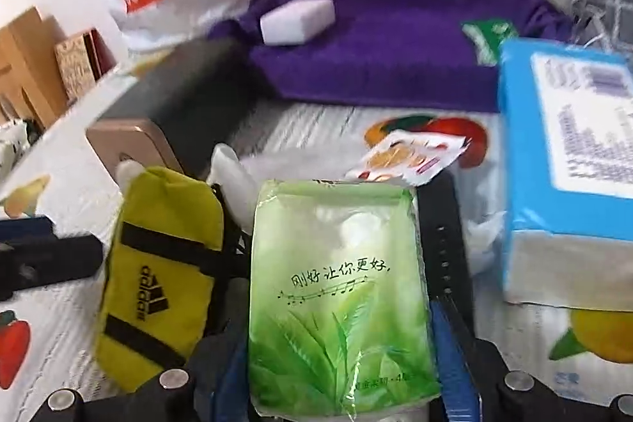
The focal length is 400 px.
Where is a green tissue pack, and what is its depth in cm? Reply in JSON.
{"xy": [340, 339], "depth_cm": 9.7}
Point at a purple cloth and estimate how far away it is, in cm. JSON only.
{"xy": [397, 47], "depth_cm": 35.2}
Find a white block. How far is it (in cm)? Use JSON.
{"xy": [291, 24], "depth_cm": 36.1}
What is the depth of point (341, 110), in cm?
29.6
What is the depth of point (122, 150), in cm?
24.0
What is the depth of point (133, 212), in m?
0.165
